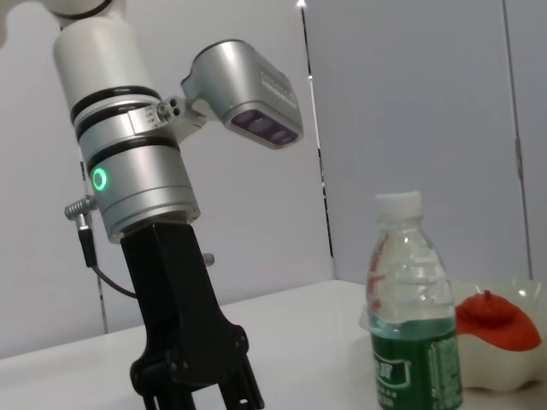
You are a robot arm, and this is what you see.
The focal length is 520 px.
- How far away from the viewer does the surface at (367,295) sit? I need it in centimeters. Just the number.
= 36.9
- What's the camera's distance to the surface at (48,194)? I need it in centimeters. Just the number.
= 76.4
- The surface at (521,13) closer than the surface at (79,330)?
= yep
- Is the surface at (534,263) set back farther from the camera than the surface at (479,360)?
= yep
